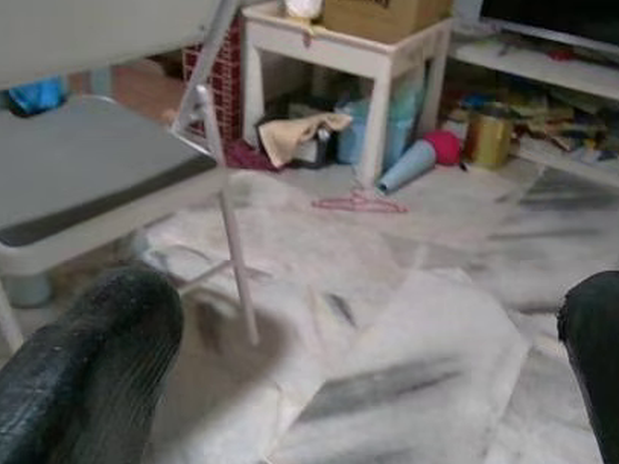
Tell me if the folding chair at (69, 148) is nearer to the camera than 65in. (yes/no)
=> Yes.
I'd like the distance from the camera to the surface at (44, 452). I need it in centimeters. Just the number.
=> 6.0
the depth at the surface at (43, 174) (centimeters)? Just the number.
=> 90.6
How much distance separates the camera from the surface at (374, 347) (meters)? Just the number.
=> 1.208
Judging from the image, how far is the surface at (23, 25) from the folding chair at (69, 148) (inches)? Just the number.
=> 13.3
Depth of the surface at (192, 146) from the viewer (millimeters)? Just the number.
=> 1026
